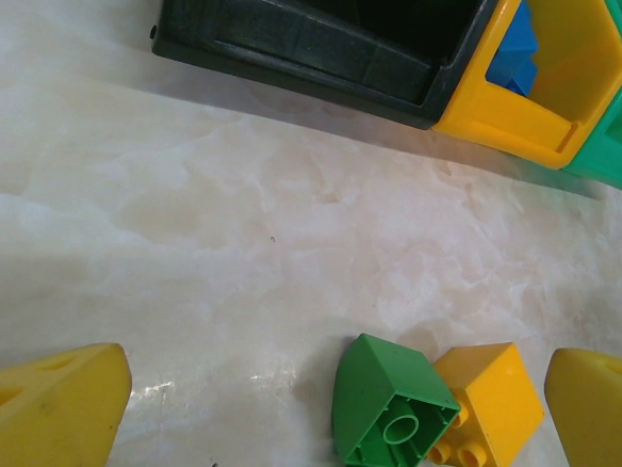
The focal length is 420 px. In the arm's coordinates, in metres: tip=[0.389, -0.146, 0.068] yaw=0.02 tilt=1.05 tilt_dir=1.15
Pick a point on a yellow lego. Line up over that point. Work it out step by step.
Yellow lego: pixel (486, 376)
Spot straight below the gripper: (236, 379)
Error right in the image ≈ 0.083 m
Error up in the image ≈ 0.003 m
Image right, in the arm's axes = (cos(yaw), sin(yaw)) = (cos(0.02), sin(0.02)) = (1.000, 0.020)
Image up, in the arm's axes = (-sin(yaw), cos(yaw)) = (-0.020, 1.000)
Move = error right × image right + error up × image up = 0.083 × (1.000, 0.020) + 0.003 × (-0.020, 1.000) = (0.083, 0.005) m
Goal = tip + move = (0.389, -0.146) + (0.083, 0.005) = (0.472, -0.141) m
Length of the move = √(0.083² + 0.005²) = 0.083 m
Lined up before the move (within 0.02 m)? 0.083 ≥ 0.02, so no
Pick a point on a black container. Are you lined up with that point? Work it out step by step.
Black container: pixel (391, 45)
Spot straight below the gripper: (236, 379)
Error right in the image ≈ 0.026 m
Error up in the image ≈ 0.118 m
Image right, in the arm's axes = (cos(yaw), sin(yaw)) = (cos(0.02), sin(0.02)) = (1.000, 0.020)
Image up, in the arm's axes = (-sin(yaw), cos(yaw)) = (-0.020, 1.000)
Move = error right × image right + error up × image up = 0.026 × (1.000, 0.020) + 0.118 × (-0.020, 1.000) = (0.024, 0.119) m
Goal = tip + move = (0.389, -0.146) + (0.024, 0.119) = (0.413, -0.027) m
Length of the move = √(0.024² + 0.119²) = 0.121 m
Lined up (within 0.02 m)? 0.121 ≥ 0.02, so no
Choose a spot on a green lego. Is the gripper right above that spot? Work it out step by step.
Green lego: pixel (394, 408)
Spot straight below the gripper: (236, 379)
Error right in the image ≈ 0.047 m
Error up in the image ≈ -0.008 m
Image right, in the arm's axes = (cos(yaw), sin(yaw)) = (cos(0.02), sin(0.02)) = (1.000, 0.020)
Image up, in the arm's axes = (-sin(yaw), cos(yaw)) = (-0.020, 1.000)
Move = error right × image right + error up × image up = 0.047 × (1.000, 0.020) + (-0.008) × (-0.020, 1.000) = (0.047, -0.007) m
Goal = tip + move = (0.389, -0.146) + (0.047, -0.007) = (0.436, -0.153) m
Length of the move = √(0.047² + (-0.007)²) = 0.048 m
Lined up (within 0.02 m)? 0.048 ≥ 0.02, so no
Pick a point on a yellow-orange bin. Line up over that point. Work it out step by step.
Yellow-orange bin: pixel (580, 59)
Spot straight below the gripper: (236, 379)
Error right in the image ≈ 0.167 m
Error up in the image ≈ 0.183 m
Image right, in the arm's axes = (cos(yaw), sin(yaw)) = (cos(0.02), sin(0.02)) = (1.000, 0.020)
Image up, in the arm's axes = (-sin(yaw), cos(yaw)) = (-0.020, 1.000)
Move = error right × image right + error up × image up = 0.167 × (1.000, 0.020) + 0.183 × (-0.020, 1.000) = (0.163, 0.186) m
Goal = tip + move = (0.389, -0.146) + (0.163, 0.186) = (0.552, 0.040) m
Length of the move = √(0.163² + 0.186²) = 0.247 m
Lined up before the move (within 0.02 m)? 0.247 ≥ 0.02, so no
